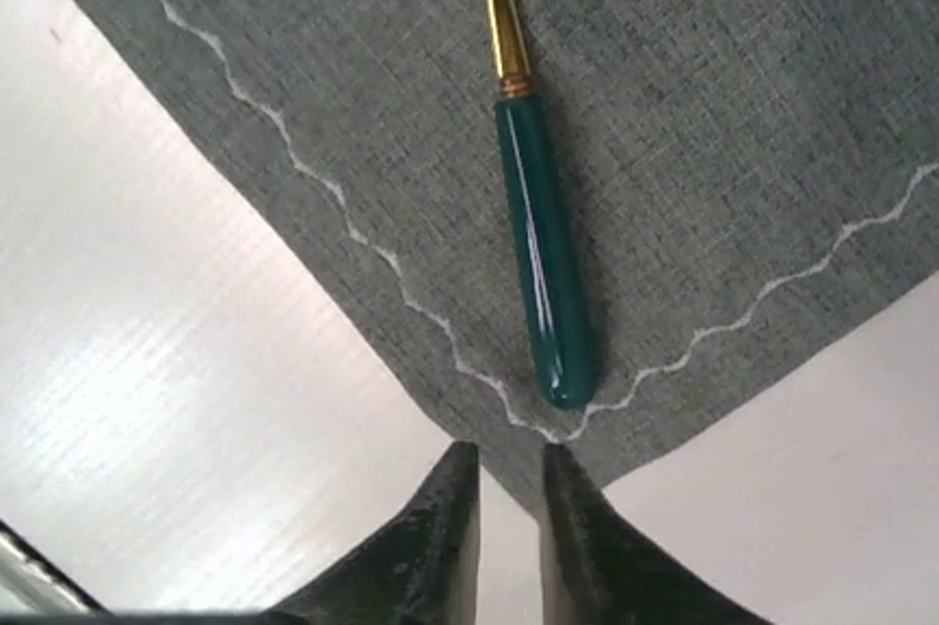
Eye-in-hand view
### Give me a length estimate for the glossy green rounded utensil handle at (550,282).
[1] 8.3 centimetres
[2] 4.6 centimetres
1

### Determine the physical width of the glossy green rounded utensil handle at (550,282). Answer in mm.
15 millimetres

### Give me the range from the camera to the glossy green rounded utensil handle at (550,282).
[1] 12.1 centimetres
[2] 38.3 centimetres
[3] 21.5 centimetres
3

